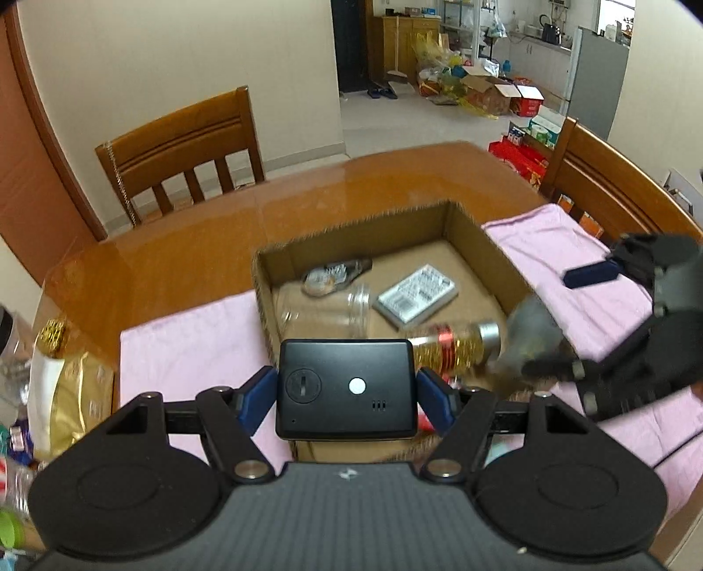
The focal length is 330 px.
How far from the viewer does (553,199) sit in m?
0.576

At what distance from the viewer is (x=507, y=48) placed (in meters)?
3.159

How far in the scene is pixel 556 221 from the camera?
45.2 centimetres

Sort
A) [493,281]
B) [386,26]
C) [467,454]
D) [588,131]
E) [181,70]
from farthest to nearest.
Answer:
[386,26] > [181,70] > [588,131] > [493,281] > [467,454]

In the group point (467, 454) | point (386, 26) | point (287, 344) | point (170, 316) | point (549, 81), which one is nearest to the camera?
point (467, 454)

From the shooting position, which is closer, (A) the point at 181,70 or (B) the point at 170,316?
(B) the point at 170,316

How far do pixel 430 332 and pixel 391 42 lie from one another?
3.754m

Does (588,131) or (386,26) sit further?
(386,26)

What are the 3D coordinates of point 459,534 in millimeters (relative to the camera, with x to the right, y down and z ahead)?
(18, 39, 41)

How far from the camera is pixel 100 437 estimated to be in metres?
0.059

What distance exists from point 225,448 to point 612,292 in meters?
0.503

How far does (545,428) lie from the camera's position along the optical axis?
71 mm

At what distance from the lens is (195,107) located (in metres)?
0.600

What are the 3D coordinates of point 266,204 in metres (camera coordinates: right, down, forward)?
(-0.135, -0.150, 0.515)

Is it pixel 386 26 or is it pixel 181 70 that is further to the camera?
pixel 386 26

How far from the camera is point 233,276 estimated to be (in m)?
0.419

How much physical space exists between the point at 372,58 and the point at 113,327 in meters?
3.938

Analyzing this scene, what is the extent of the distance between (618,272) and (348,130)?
256.4 cm

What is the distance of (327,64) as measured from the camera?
1633mm

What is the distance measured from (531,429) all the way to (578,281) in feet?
0.645

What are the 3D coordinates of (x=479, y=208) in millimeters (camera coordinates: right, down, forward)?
(210, -138, 482)

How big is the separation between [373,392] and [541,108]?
83.76 inches

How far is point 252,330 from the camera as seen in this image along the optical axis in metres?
0.361
